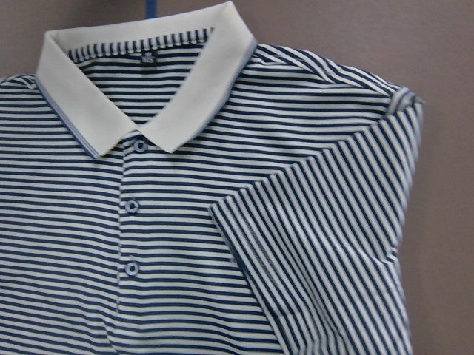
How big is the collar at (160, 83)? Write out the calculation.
Physical span ≈ 16.7 cm
Opposite edges: (48, 102), (240, 70)
Span in the image = √((240 - 48)² + (102 - 70)²) = 195 px
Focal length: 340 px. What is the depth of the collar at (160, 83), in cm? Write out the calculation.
Depth = focal length × physical span / span in the image = 340 × 16.7 / 195 = 29.1 cm
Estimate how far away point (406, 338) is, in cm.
22.4
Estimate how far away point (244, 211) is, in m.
0.262
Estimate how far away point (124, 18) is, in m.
0.301
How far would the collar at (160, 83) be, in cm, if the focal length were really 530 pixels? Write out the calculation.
Depth = focal length × physical span / span in the image = 530 × 16.7 / 195 = 45.4 cm
